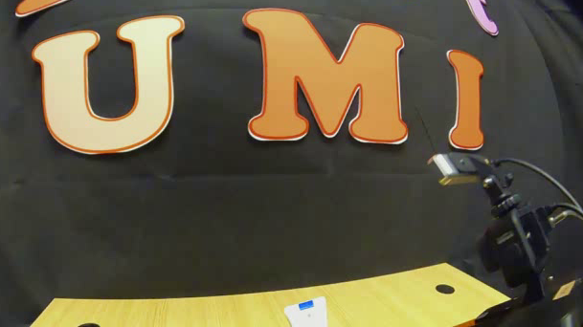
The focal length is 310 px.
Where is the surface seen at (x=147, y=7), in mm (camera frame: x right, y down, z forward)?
(-286, -436, 580)

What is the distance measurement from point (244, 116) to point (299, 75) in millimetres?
166

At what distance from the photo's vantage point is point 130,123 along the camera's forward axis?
1.922 ft

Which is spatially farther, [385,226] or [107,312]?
[385,226]

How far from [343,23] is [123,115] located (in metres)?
0.588

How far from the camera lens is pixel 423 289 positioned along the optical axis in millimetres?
803

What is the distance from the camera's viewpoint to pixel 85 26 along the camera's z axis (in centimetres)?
54.3

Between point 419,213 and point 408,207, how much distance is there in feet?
0.180

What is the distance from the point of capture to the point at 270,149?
26.93 inches

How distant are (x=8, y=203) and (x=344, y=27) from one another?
964 millimetres

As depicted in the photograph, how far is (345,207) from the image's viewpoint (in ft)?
2.499

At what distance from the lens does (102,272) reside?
59.0cm

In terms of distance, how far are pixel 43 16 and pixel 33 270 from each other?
2.512ft

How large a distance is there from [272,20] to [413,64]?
15.53 inches

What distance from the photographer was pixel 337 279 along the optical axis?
2.594ft

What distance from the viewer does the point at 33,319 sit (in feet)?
1.620

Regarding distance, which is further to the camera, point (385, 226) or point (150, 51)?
point (385, 226)

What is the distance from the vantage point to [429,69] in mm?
788

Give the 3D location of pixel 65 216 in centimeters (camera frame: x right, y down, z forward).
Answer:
(-51.3, 12.5, 55.4)

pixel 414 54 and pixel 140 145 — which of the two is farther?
pixel 414 54

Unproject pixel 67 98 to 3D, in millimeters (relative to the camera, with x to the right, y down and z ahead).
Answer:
(-476, -192, 541)
